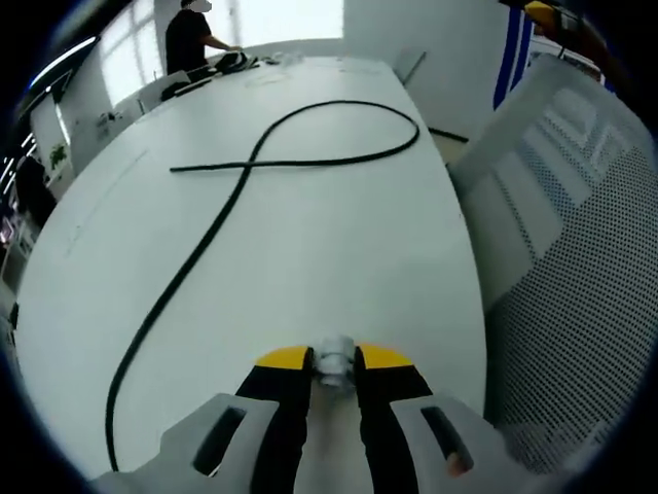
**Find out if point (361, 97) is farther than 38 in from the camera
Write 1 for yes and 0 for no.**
0

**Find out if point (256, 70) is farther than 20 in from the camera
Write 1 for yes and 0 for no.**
1

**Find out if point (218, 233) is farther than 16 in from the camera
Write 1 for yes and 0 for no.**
0

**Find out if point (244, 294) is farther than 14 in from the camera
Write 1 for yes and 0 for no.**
0

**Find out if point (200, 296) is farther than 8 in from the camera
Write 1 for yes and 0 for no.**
0

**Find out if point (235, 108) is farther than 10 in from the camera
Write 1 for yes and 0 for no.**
1

